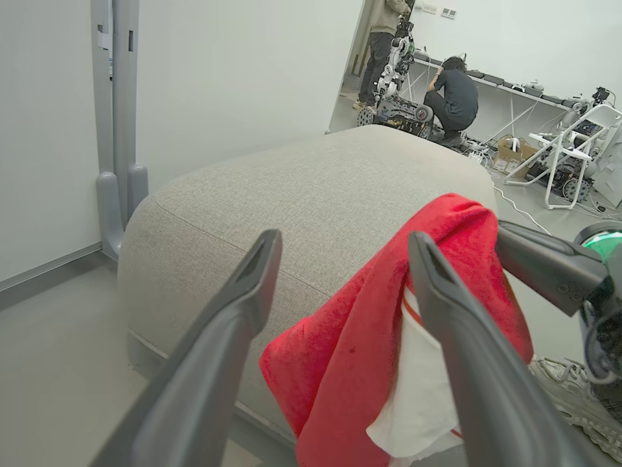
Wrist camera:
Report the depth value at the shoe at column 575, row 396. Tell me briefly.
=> It's roughly 61.4 cm from the lens.
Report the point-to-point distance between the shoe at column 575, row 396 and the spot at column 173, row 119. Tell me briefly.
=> Roughly 105.6 cm.
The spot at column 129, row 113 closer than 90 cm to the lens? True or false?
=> True
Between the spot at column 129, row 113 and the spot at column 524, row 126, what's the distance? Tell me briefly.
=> Straight line: 378.0 cm.
